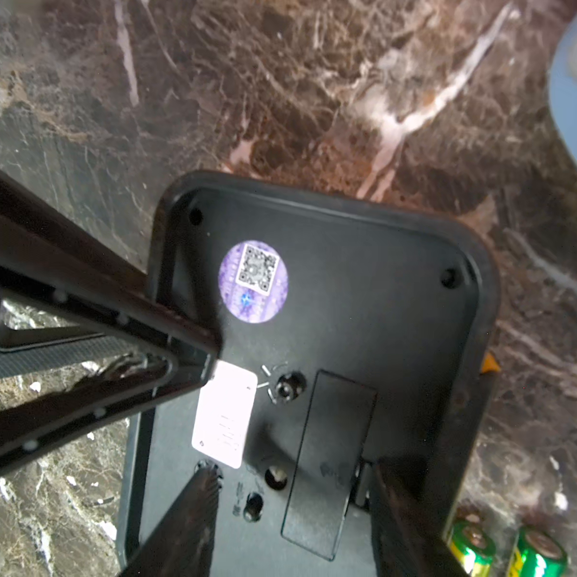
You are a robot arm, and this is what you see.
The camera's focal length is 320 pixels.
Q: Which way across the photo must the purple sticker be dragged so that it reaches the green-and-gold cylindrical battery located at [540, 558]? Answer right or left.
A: right
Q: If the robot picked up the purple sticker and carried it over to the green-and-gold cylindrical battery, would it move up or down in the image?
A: down
